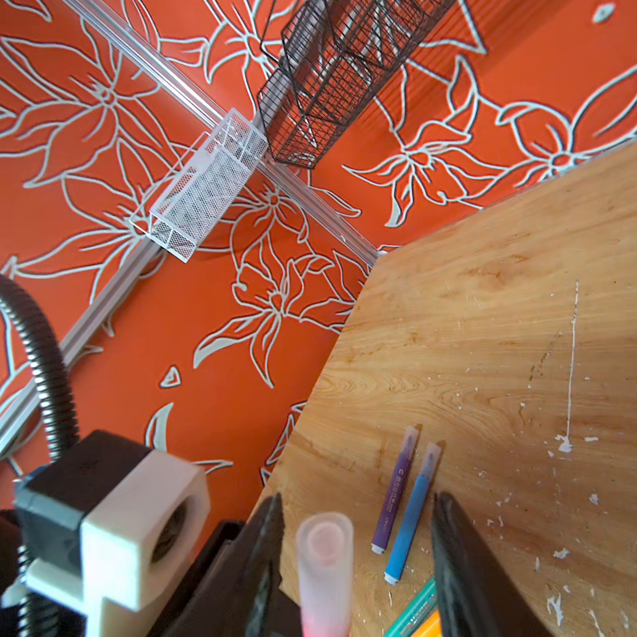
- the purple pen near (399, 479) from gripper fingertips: 0.358 m
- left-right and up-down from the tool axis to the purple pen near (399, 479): right: 0.053 m, then down: 0.270 m
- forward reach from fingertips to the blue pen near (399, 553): 0.156 m
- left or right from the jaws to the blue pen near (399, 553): right
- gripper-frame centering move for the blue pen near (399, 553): right: 0.045 m, then down: 0.284 m
